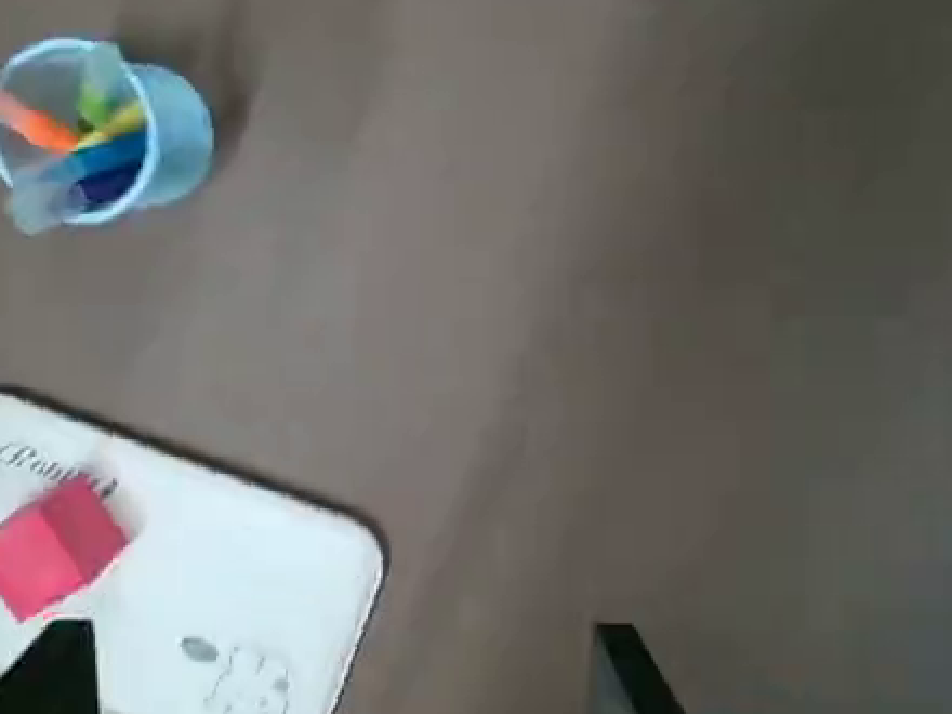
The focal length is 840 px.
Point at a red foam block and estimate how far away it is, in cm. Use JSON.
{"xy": [48, 550], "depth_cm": 51.4}
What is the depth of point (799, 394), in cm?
50.5
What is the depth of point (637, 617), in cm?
55.1
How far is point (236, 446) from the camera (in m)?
0.550
